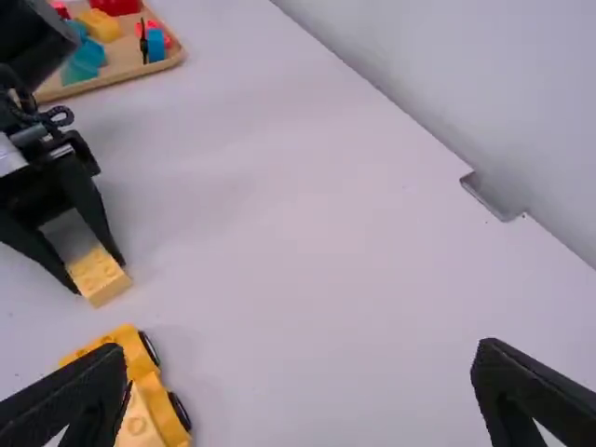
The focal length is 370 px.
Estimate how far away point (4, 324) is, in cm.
26.7
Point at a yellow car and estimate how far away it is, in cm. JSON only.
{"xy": [155, 421], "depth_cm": 20.5}
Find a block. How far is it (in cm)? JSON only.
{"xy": [100, 279], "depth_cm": 27.3}
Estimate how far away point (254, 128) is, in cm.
41.2
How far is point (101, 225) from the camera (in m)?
0.28
